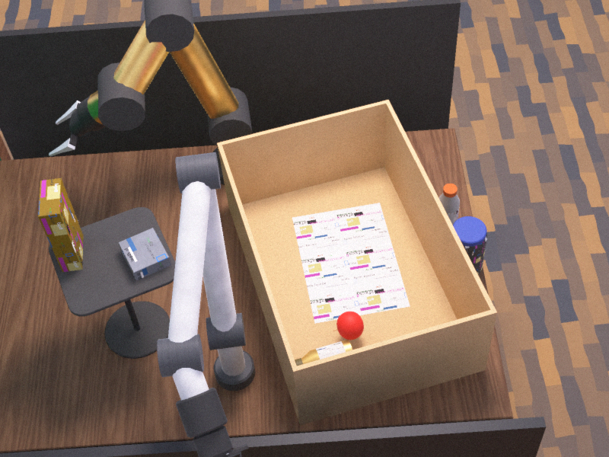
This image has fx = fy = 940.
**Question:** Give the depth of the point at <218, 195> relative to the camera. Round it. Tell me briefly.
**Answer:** It's 7 ft away.

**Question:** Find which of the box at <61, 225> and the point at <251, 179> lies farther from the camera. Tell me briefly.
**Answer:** The point at <251, 179> sits farther back.

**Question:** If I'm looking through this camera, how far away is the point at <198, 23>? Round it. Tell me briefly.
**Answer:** Close to 7 ft.

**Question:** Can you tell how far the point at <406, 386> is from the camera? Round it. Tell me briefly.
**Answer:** The depth is 6 ft.

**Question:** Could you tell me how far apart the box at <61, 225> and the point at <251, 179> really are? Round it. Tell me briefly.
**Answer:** Just about 2 ft.

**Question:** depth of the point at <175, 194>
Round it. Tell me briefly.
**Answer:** Depth: 7 ft.

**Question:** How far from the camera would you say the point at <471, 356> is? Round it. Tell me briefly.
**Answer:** Approximately 6 ft.

